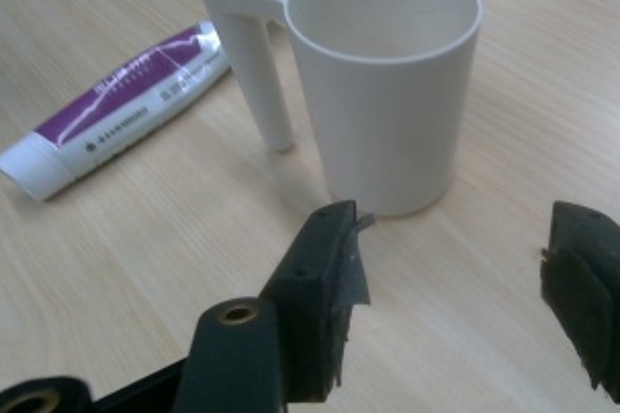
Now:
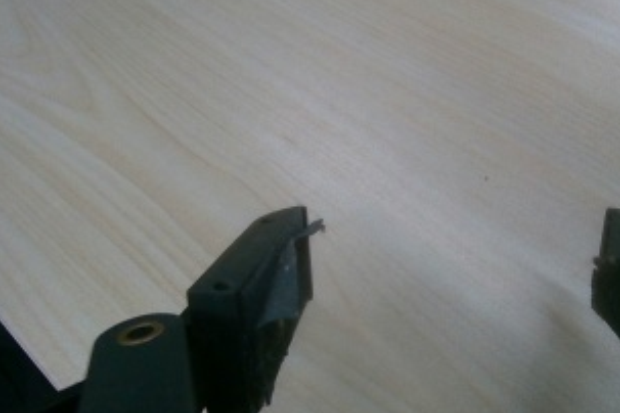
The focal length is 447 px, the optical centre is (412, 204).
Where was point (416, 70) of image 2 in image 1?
out of view
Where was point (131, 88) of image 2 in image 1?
out of view
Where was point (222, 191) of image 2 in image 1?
out of view
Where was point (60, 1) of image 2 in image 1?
[113, 355]
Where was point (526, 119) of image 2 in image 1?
out of view
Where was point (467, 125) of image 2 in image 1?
out of view
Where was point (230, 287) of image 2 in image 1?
on the gripper
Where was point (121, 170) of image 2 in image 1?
out of view
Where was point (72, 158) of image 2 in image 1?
out of view
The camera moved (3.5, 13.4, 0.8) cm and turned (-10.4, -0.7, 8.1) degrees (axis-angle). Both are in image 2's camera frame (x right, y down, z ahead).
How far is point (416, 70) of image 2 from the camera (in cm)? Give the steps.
In image 1: out of view, so can't triangulate
Depth by eye: about 16.2 cm
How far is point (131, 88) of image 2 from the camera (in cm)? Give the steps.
In image 1: out of view, so can't triangulate
Depth by eye: about 16.7 cm
